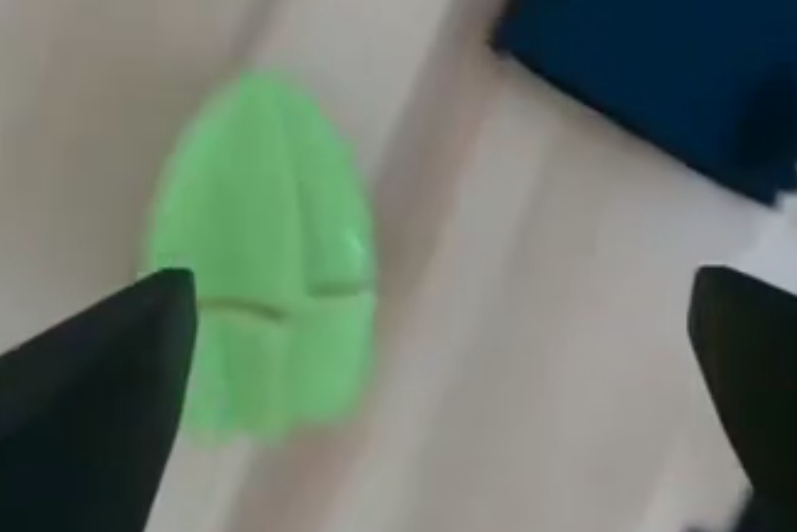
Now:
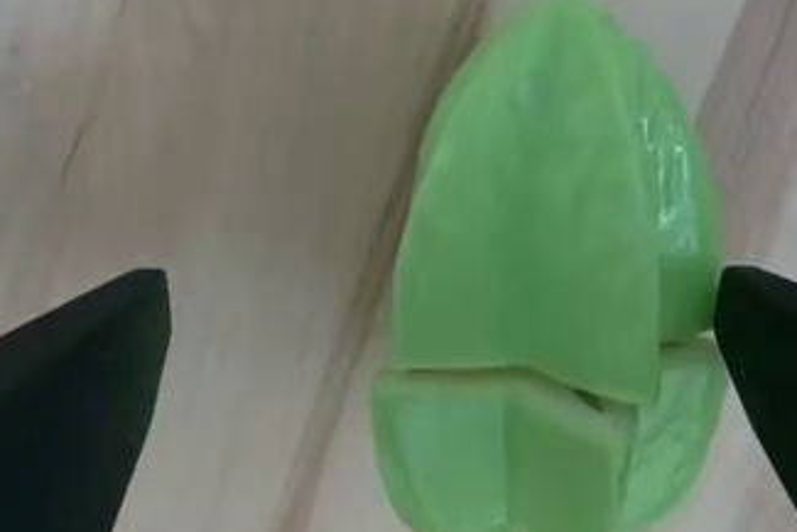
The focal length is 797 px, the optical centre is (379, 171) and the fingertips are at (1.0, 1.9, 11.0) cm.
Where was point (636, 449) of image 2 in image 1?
[303, 349]
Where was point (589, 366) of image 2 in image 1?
[266, 291]
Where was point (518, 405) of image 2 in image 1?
[226, 319]
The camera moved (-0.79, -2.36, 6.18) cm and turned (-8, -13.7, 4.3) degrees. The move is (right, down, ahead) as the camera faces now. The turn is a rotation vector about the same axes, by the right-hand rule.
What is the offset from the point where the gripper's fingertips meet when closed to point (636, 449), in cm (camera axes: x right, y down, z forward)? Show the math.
Match in image 1: (303, 349)
Lens distortion: small
With the camera's turn undone = (303, 349) rotated by (8, 13.7, -4.3) degrees = (504, 233)
Shift in y = 233 - 449 = -216 px
Pixels from centre = 233 - 171 = 62 px
Depth = (focal length * move down - pixels from centre * move ahead) / shift = (797 * (-2.36) - 62 * 6.18) / (-216) = (-1880.92 - 383.16) / (-216) = -2264.08 / (-216) = 10.5 cm
Right of the camera = (x - centre x) * depth / focal length = (636 - 379) * 10.5 / 797 = 3.4 cm
Down from the camera = (y - centre y) * depth / focal length = (449 - 171) * 10.5 / 797 = 3.7 cm
From the fingertips = (right, down, depth) - fingertips = (3.4, 3.7, 10.5) - (1.0, 1.9, 11.0) = (2.4, 1.8, -0.5) cm
Would closing now pinch that exact spot? maybe
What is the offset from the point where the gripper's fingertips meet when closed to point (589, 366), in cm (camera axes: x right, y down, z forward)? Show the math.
Match in image 1: (266, 291)
Lens distortion: small
With the camera's turn undone = (266, 291) rotated by (8, 13.7, -4.3) degrees = (463, 179)
Shift in y = 179 - 366 = -187 px
Pixels from centre = 179 - 171 = 8 px
Depth = (focal length * move down - pixels from centre * move ahead) / shift = (797 * (-2.36) - 8 * 6.18) / (-187) = (-1880.92 - 49.44) / (-187) = -1930.36 / (-187) = 10.3 cm
Right of the camera = (x - centre x) * depth / focal length = (589 - 379) * 10.3 / 797 = 2.7 cm
Down from the camera = (y - centre y) * depth / focal length = (366 - 171) * 10.3 / 797 = 2.5 cm
From the fingertips = (right, down, depth) - fingertips = (2.7, 2.5, 10.3) - (1.0, 1.9, 11.0) = (1.7, 0.6, -0.7) cm
Would closing now pinch that exact spot? yes
